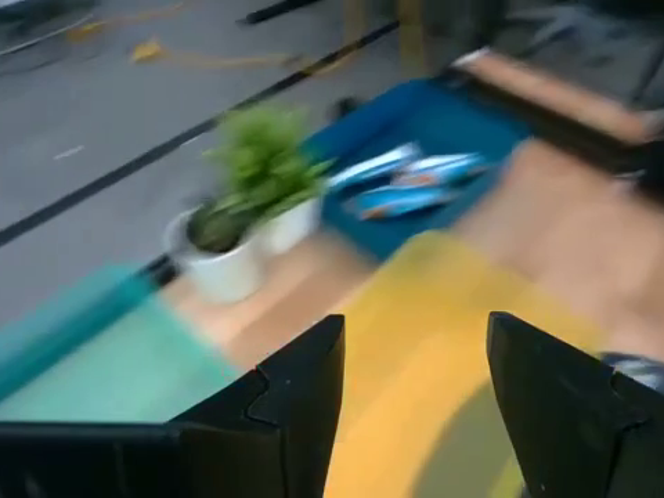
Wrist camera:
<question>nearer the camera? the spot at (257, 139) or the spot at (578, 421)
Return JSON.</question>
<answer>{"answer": "spot at (578, 421)"}</answer>
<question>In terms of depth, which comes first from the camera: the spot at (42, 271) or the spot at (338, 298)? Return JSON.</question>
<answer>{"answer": "spot at (338, 298)"}</answer>
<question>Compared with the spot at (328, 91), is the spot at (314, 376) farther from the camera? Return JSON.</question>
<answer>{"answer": false}</answer>
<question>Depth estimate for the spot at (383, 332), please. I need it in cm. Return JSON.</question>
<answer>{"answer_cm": 44.1}</answer>
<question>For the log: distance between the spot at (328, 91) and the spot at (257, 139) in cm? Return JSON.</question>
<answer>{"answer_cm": 202.7}</answer>
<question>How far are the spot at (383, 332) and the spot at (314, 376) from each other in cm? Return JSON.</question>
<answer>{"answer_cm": 37.6}</answer>
